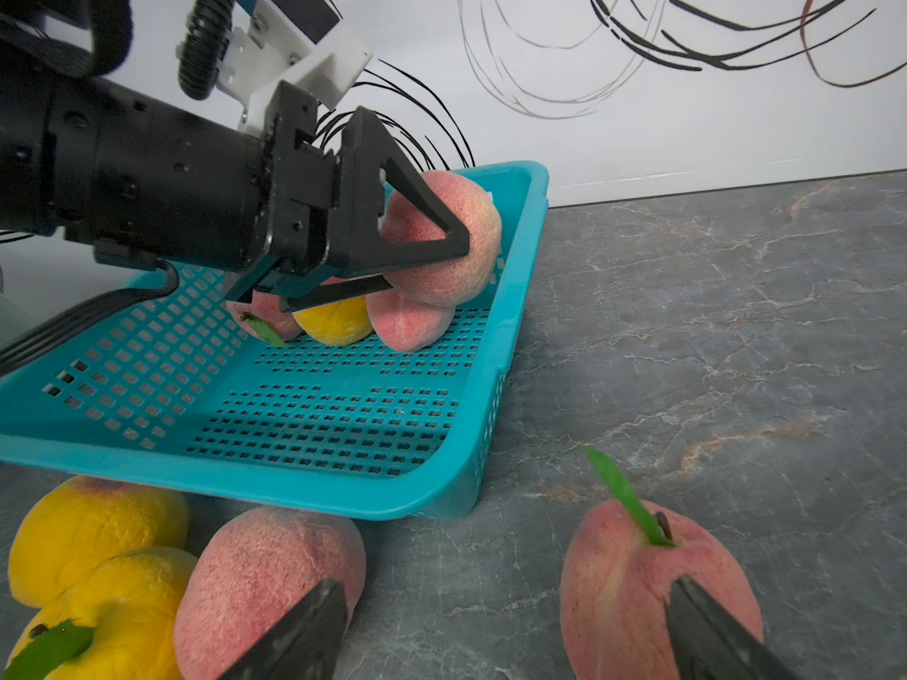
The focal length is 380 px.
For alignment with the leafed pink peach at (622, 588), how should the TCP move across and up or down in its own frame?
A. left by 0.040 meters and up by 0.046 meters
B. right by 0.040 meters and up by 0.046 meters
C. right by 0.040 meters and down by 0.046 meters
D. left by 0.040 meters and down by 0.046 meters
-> C.
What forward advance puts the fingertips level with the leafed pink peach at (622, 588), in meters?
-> 0.021 meters.
